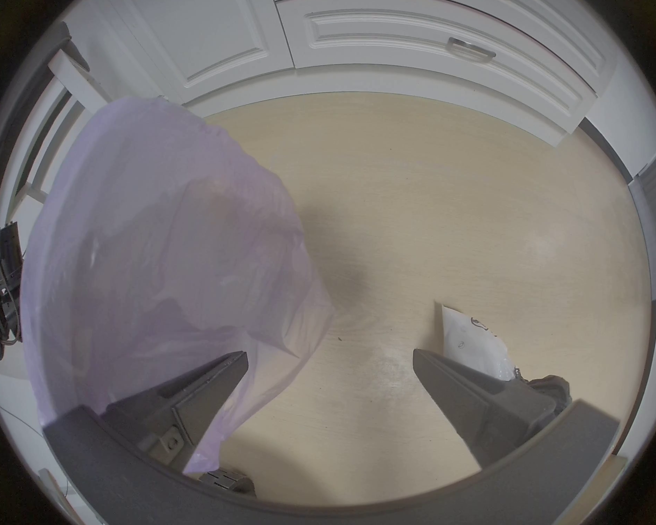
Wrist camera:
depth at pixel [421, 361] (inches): 3.3
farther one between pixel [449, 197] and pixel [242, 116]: pixel [242, 116]
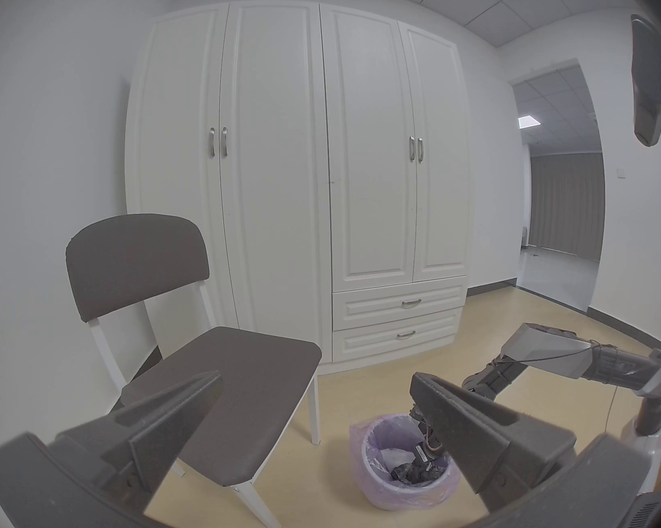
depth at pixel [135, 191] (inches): 22.5
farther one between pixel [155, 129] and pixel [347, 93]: pixel [347, 93]
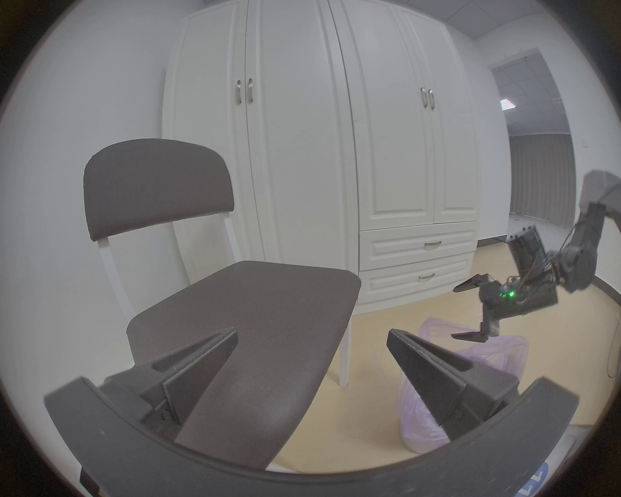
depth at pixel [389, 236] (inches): 27.2
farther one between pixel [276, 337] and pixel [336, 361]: pixel [336, 361]
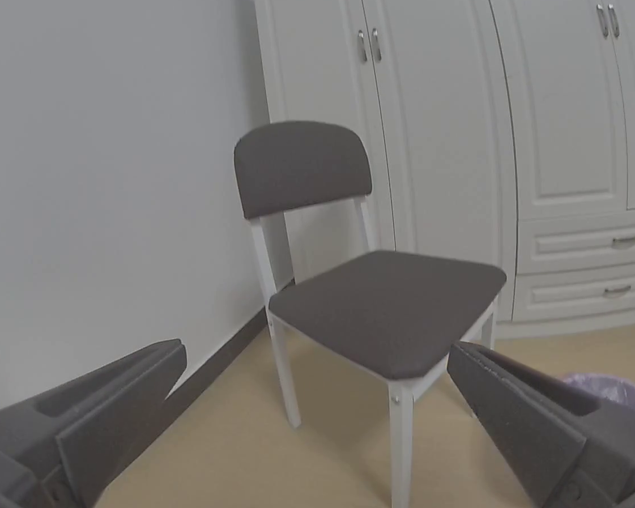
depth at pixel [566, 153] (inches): 27.0
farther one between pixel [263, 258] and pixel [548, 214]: pixel [548, 214]
